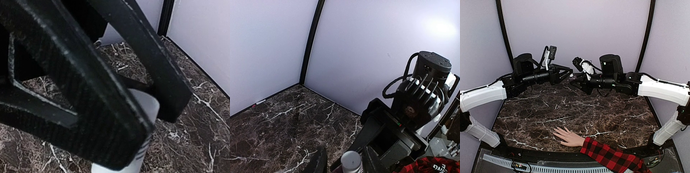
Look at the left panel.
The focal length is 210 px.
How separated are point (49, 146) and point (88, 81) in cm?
42.9

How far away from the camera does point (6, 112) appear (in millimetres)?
64

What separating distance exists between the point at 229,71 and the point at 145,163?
0.40 metres

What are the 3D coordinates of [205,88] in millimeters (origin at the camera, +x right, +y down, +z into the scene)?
(279, 6, 610)

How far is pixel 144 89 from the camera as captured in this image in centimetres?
8.3

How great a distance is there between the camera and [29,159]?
1.322ft

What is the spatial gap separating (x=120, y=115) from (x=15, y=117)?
0.04 meters

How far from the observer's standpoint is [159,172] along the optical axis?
0.41 metres

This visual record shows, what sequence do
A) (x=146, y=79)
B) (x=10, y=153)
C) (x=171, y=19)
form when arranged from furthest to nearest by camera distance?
(x=171, y=19) → (x=146, y=79) → (x=10, y=153)

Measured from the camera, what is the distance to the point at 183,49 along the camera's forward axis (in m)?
0.78

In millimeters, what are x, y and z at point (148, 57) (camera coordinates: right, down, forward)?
(12, -10, 75)

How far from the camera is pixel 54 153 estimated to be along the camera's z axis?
16.62 inches

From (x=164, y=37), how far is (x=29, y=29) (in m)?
0.81

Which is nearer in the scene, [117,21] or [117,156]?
[117,156]

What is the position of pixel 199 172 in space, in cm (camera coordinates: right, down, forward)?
(18.5, 18.9, 41.1)

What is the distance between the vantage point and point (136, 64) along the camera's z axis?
66.1 cm

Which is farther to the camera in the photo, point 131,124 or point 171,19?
point 171,19

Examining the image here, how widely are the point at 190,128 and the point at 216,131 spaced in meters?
0.07

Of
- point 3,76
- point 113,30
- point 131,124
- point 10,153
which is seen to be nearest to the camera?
point 131,124

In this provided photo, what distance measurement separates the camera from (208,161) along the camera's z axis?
432 mm

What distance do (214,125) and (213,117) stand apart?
3.0 centimetres

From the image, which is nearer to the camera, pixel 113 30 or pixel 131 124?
pixel 131 124

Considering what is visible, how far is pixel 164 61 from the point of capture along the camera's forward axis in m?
0.07
